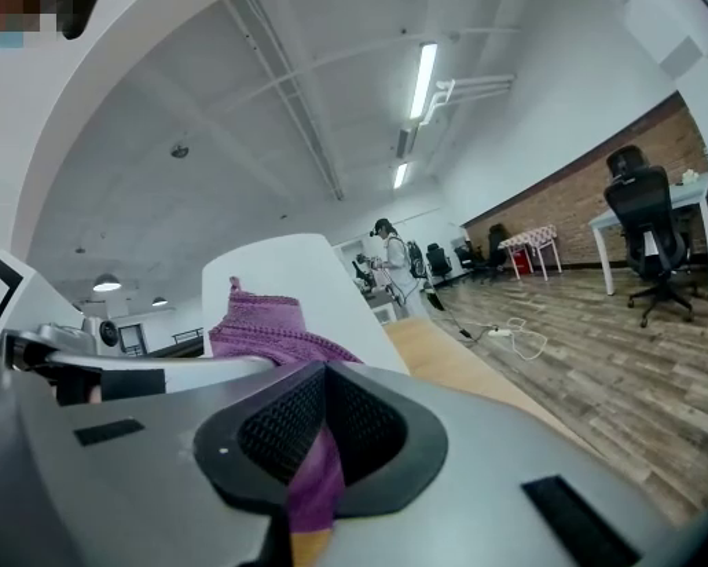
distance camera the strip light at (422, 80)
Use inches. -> 66.3
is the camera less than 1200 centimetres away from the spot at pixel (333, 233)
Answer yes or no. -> yes
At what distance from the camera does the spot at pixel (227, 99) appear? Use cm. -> 168.7
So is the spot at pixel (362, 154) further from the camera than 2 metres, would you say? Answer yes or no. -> yes
